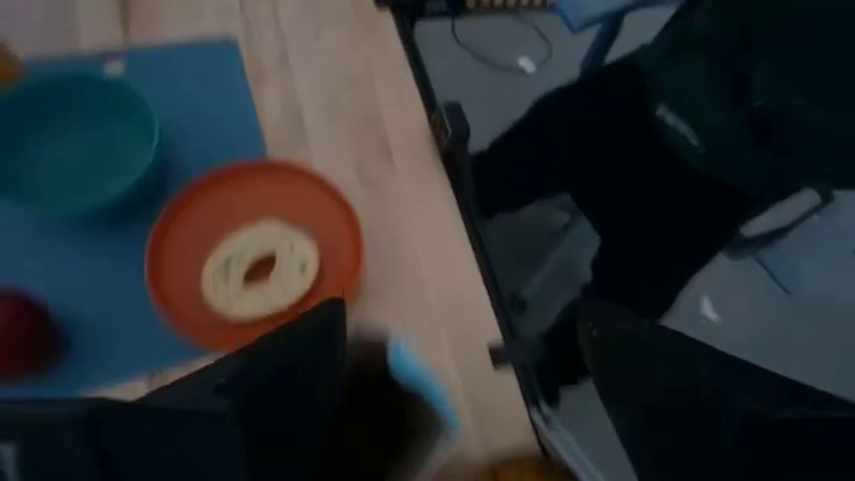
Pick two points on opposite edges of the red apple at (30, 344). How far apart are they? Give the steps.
Actual size ≈ 6.3 cm
Endpoints: (30, 298), (30, 374)
Size in pixels = 374 − 298 = 76 px
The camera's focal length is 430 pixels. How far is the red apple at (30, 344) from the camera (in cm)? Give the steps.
Distance = focal length × actual size ÷ size in pixels = 430 × 6.3 ÷ 76 = 35.6 cm
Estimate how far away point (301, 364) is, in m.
0.077
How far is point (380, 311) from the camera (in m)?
0.442
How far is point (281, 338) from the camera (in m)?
0.080
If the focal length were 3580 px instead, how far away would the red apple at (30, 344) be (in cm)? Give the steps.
Distance = focal length × actual size ÷ size in pixels = 3580 × 6.3 ÷ 76 = 296.8 cm
